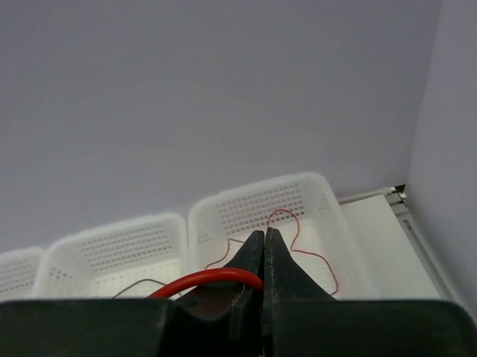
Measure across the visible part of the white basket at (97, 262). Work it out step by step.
Physical size ≈ 26.5 cm
Edge pixels: (39, 269), (187, 251)
Size in pixels = √((187 − 39)² + (269 − 251)²) = 149 px
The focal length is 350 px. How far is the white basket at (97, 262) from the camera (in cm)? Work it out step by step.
Depth = focal length × physical size ÷ size in pixels = 350 × 26.5 ÷ 149 = 62.2 cm
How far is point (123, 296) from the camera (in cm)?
65.7
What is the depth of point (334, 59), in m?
0.507
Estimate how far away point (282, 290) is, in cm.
8.2
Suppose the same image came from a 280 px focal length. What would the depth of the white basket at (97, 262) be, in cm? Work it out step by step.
Depth = focal length × physical size ÷ size in pixels = 280 × 26.5 ÷ 149 = 49.8 cm
